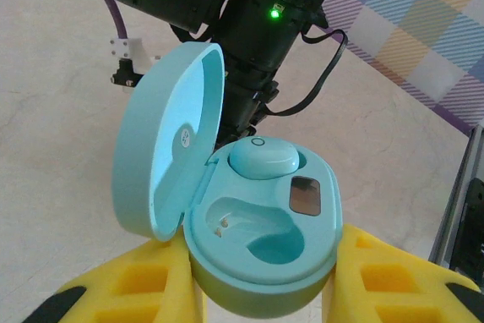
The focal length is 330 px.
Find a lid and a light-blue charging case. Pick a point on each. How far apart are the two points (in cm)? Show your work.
Lid: at (169, 145), depth: about 8.9 cm
Light-blue charging case: at (263, 238), depth: about 8.2 cm
Difference across the image: about 3.4 cm
Depth difference = 8.9 - 8.2 = 0.7 cm
Distance = sqrt(difference across the image^2 + depth difference^2) = sqrt(3.4^2 + 0.7^2) = 3.5 cm
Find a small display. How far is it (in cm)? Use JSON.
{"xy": [304, 202], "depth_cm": 8.8}
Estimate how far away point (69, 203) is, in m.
0.290
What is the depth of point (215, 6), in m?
0.213
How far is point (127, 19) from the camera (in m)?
0.513
